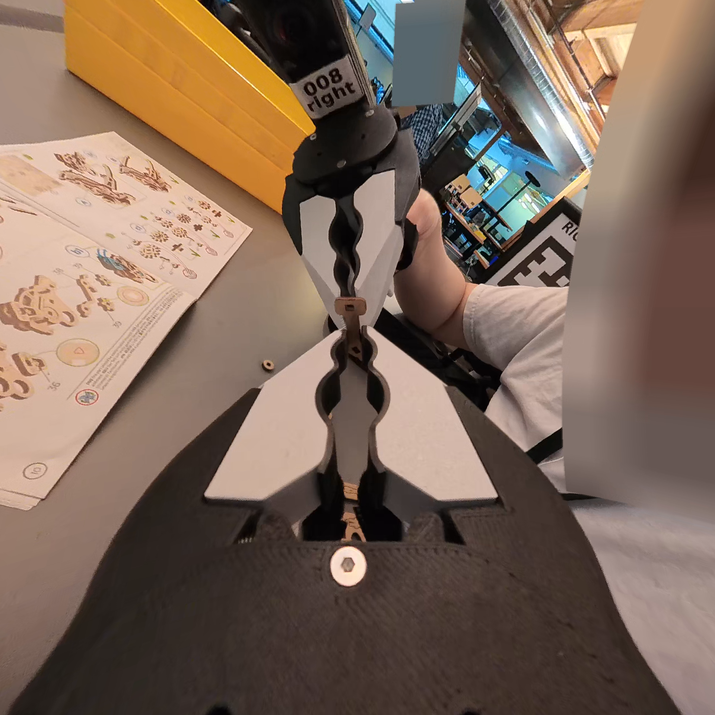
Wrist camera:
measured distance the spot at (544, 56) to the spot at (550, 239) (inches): 236.3
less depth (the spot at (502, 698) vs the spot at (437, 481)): spot at (502, 698)
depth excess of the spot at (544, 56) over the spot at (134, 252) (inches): 164.3
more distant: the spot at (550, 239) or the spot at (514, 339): spot at (550, 239)
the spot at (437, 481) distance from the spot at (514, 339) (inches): 14.6
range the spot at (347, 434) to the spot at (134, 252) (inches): 8.0
